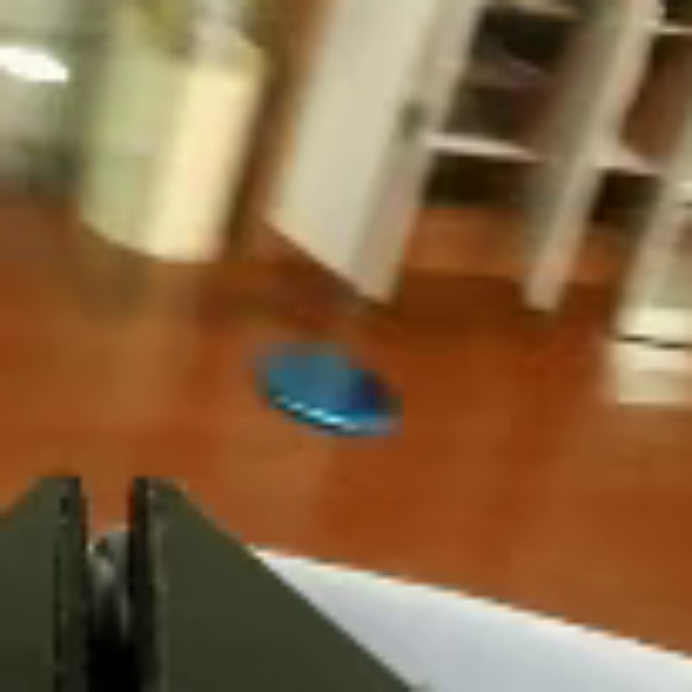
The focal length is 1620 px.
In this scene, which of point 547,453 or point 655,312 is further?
point 655,312

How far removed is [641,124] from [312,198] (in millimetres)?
643

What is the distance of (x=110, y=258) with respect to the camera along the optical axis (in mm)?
2354

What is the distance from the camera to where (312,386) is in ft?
7.298

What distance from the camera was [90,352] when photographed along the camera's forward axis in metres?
2.103

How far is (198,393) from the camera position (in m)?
2.121

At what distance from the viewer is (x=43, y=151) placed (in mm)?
2431

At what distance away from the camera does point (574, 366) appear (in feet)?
8.421

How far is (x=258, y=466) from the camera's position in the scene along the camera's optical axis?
201.0 cm

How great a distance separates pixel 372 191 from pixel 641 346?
1.965 feet

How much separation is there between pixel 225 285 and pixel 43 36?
45.7 centimetres

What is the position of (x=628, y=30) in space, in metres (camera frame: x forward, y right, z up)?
(2.513, 0.426, 0.482)

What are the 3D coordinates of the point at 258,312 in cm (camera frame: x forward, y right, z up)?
(237.6, -12.8, 4.9)

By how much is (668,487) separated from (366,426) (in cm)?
45.2

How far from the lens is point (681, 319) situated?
2.841m

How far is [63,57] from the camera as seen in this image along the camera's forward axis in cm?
236.1

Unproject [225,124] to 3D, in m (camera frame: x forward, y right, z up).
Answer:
(2.346, -0.175, 0.324)

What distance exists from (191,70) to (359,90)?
24.3cm

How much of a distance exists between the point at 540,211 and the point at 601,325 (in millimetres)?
213

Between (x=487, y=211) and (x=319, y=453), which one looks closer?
(x=319, y=453)
